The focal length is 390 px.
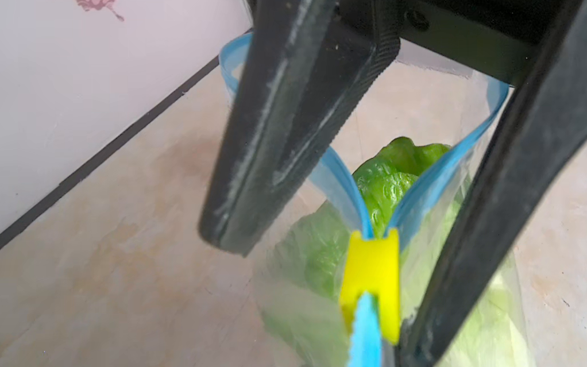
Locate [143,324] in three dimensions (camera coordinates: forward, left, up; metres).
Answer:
(0.418, 0.126, -0.115)

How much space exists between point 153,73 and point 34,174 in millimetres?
197

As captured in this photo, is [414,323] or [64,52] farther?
[64,52]

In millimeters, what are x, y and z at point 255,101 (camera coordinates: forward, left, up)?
(66, 6, 13)

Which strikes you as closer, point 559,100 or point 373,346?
point 559,100

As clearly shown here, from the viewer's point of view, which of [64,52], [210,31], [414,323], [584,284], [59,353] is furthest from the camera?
[210,31]

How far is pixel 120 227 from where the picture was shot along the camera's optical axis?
0.495 meters

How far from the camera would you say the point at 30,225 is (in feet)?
1.700

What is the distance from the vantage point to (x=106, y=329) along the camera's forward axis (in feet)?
1.383

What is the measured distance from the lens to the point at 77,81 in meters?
0.568

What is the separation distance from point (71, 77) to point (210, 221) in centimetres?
57.1

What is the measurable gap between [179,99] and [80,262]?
0.259 metres

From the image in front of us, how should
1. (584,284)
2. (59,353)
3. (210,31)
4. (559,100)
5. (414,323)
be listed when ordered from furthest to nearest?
(210,31) > (59,353) > (584,284) > (414,323) > (559,100)

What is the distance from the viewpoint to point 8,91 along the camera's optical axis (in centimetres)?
51.2

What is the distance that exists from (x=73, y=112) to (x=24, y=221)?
130 mm

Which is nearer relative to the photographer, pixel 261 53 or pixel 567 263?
pixel 261 53

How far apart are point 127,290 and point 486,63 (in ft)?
1.374

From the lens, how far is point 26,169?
54.9 centimetres

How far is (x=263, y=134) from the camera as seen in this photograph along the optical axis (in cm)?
6.7

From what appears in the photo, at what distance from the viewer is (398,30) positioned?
0.110 meters

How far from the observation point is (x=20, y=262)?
485mm

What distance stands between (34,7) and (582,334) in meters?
0.668

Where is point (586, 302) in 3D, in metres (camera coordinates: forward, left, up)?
(0.341, -0.290, -0.113)
